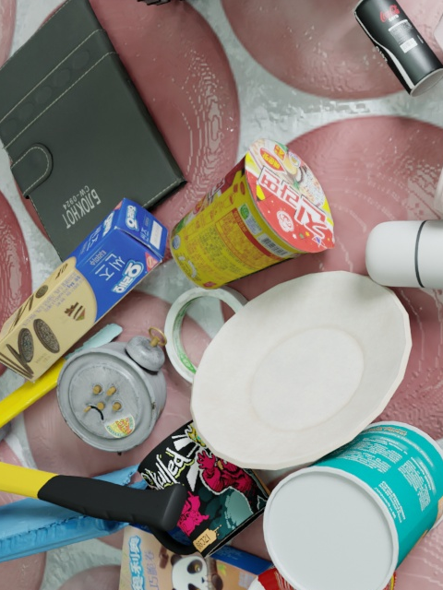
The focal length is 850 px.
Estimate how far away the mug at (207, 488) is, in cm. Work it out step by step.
Edges: (156, 446), (232, 538)
Actual size: about 10.8 cm
Apparent size = sqrt((232 - 156)^2 + (538 - 446)^2) = 119 px
Depth = focal length * actual size / apparent size = 850 * 10.8 / 119 = 77.1 cm
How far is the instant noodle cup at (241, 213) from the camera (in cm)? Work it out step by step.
Edges: (169, 250), (326, 196)
Actual size: about 13.7 cm
Apparent size = sqrt((326 - 169)^2 + (250 - 196)^2) = 166 px
Depth = focal length * actual size / apparent size = 850 * 13.7 / 166 = 70.2 cm
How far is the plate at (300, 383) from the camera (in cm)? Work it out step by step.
Edges: (195, 369), (407, 367)
Actual size: about 16.7 cm
Apparent size = sqrt((407 - 195)^2 + (369 - 367)^2) = 212 px
Depth = focal length * actual size / apparent size = 850 * 16.7 / 212 = 67.0 cm
